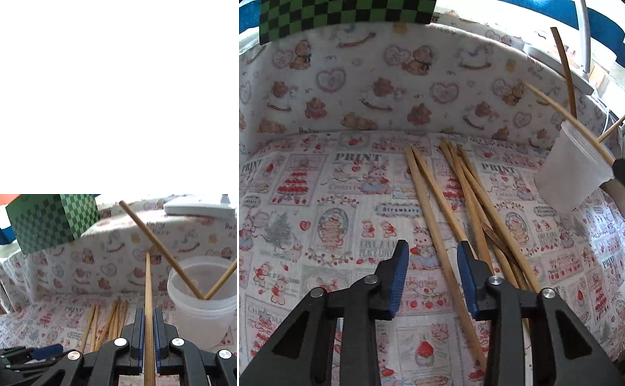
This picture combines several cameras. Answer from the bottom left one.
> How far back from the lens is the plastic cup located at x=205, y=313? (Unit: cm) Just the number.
12.8
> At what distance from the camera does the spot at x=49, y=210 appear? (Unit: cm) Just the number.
22.8
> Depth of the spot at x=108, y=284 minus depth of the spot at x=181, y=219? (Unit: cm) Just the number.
12.5
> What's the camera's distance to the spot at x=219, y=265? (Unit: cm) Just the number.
17.4
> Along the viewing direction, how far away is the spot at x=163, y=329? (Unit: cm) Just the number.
8.9
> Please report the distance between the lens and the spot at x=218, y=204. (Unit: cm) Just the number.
17.0
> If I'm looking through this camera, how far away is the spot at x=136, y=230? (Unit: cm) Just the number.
23.8
